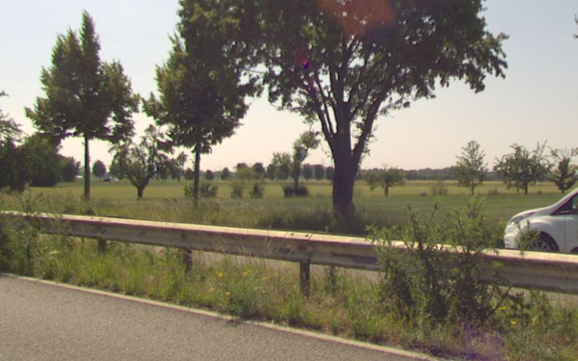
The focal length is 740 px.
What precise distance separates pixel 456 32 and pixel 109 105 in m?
23.6

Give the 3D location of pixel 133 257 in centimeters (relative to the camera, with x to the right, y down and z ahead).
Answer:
(-195, 94, 952)

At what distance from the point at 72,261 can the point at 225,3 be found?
14710 mm

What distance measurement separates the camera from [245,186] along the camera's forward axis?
70057 mm

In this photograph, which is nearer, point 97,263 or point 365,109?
point 97,263

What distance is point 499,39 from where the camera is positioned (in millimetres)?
28151

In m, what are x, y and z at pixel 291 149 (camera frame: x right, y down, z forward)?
(0.32, -3.06, 75.32)

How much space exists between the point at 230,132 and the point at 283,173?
40.0 metres

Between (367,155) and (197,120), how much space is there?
9.86m

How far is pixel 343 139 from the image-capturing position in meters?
24.5

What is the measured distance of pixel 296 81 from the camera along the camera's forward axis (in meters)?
26.3

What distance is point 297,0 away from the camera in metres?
20.1

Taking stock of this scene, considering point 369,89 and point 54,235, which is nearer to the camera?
point 54,235

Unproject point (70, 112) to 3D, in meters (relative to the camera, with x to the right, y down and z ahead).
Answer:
(-11.17, -3.44, 38.70)

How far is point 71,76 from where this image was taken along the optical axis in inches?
1595

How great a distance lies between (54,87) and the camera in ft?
128

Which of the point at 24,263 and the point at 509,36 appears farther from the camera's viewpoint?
the point at 509,36

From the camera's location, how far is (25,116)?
40.1 m

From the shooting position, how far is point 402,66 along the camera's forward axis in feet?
75.5

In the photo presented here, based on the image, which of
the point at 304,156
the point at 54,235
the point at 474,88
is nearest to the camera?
the point at 54,235

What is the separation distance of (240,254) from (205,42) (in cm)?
1501

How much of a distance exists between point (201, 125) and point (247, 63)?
695cm

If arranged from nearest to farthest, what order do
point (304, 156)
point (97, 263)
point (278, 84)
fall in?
1. point (97, 263)
2. point (278, 84)
3. point (304, 156)
